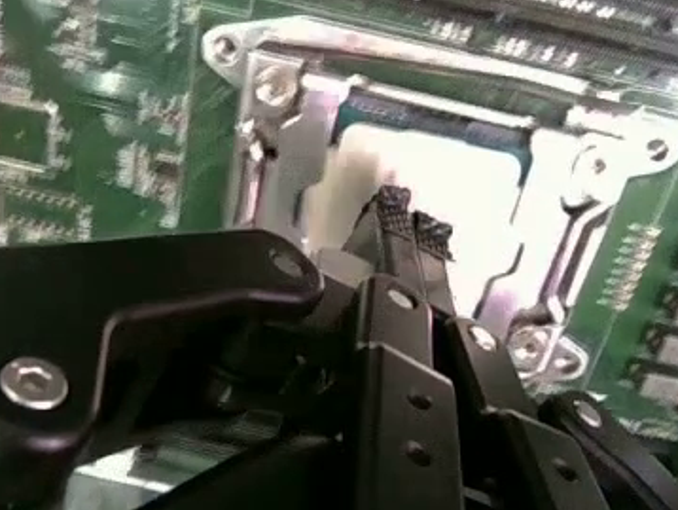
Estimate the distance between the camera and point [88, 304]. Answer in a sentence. Looking through the camera, point [88, 304] is about 8.4 cm away.
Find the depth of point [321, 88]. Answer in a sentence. In this image, the depth of point [321, 88] is roughly 15.7 cm.
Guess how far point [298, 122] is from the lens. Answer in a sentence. The image puts point [298, 122] at a depth of 16.0 cm.
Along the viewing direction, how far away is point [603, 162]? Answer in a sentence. Seen from the camera, point [603, 162] lies at a depth of 16.0 cm.
